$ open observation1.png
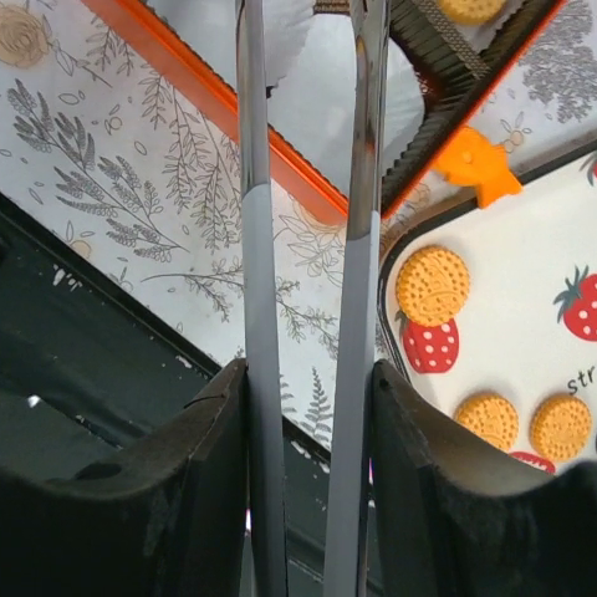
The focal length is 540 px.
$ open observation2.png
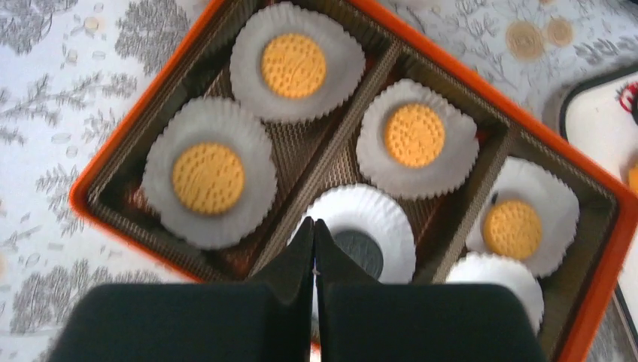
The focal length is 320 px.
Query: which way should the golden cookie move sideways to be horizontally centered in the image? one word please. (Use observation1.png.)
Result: Left.
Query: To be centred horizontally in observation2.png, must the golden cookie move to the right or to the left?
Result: Right.
